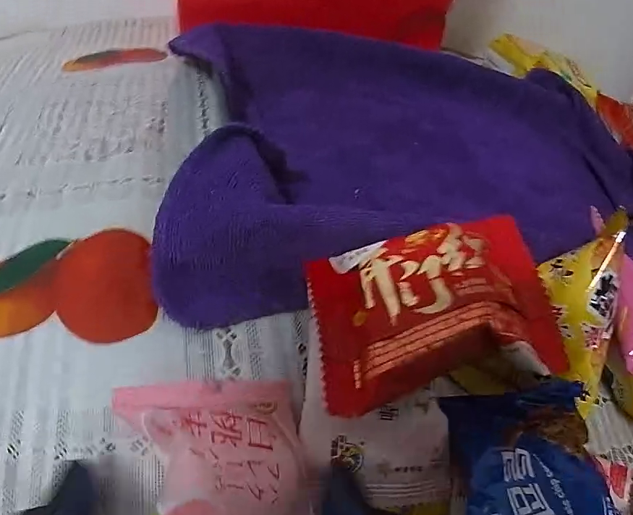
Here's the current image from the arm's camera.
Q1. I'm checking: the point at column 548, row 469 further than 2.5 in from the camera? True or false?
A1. true

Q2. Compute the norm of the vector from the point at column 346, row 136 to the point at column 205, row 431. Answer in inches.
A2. 7.2 in

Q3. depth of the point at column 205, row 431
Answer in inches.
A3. 4.3 in

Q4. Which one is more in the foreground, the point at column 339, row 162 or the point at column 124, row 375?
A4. the point at column 124, row 375

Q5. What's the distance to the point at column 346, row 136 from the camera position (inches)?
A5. 9.6 in

